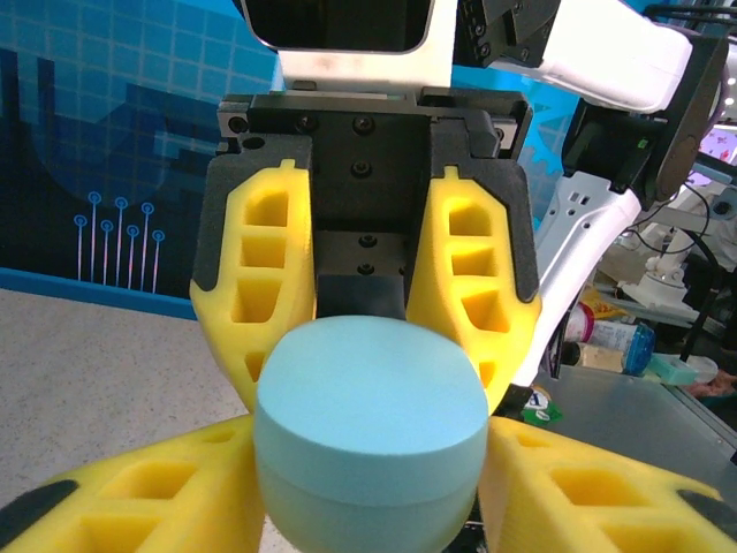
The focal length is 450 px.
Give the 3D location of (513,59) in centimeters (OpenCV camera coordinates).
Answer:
(7.3, -11.0, 22.5)

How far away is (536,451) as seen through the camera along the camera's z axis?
0.234ft

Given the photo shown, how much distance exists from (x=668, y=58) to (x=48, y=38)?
2.236 ft

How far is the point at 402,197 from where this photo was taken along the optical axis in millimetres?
146

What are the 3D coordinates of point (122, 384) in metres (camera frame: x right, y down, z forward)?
(-0.272, 0.120, 0.492)

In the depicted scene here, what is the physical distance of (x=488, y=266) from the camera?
110 mm

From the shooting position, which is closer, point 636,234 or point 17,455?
point 17,455

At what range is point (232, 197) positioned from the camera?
0.109 m

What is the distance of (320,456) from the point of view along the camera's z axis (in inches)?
2.42

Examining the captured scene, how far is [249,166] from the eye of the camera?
11.3cm

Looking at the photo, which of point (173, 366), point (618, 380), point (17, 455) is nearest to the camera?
point (17, 455)

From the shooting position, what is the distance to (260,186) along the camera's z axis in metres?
0.110

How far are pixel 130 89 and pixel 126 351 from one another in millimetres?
346

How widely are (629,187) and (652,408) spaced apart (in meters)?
0.531

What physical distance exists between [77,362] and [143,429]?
0.138 m

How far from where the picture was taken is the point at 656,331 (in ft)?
4.025

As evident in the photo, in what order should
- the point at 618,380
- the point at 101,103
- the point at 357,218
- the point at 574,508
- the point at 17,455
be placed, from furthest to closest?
the point at 618,380, the point at 101,103, the point at 17,455, the point at 357,218, the point at 574,508

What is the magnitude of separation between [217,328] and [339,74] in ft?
0.273

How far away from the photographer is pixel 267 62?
599 mm

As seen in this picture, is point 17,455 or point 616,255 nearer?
point 17,455

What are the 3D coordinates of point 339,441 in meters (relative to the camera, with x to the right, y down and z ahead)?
(-0.004, 0.023, 0.061)

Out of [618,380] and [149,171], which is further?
[618,380]

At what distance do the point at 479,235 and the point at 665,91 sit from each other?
1.049 feet
